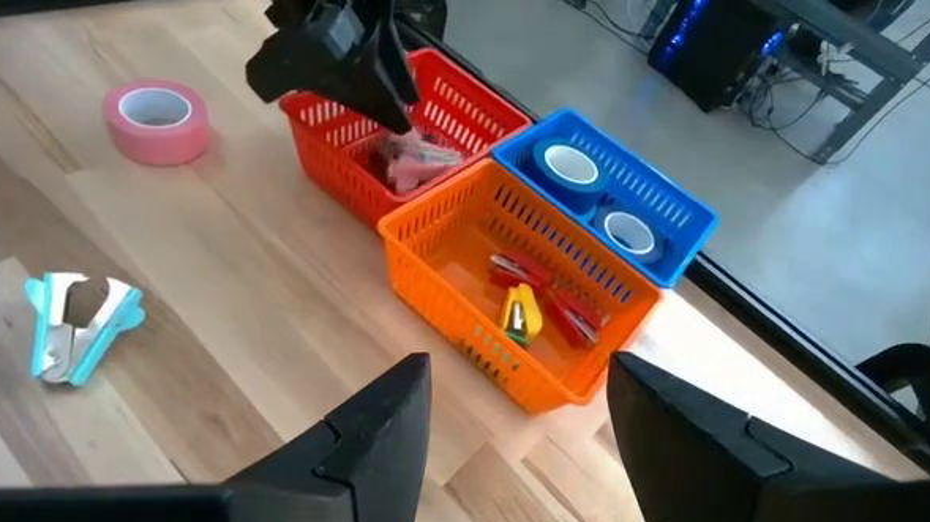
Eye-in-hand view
**In the approach direction, what's the distance between the fingertips and the blue staple remover?**
Something like 12.2 centimeters.

**In the approach direction, what's the distance between the fingertips and the blue roll near (569,175)?**
Something like 28.7 centimeters.

**How far left or right of the fingertips is the blue roll near (569,175)?**
Maybe 5.5 centimeters to the right.

**Is the blue staple remover located on the left relative to the gripper in this image? Write 1 for yes and 0 for no.**
1

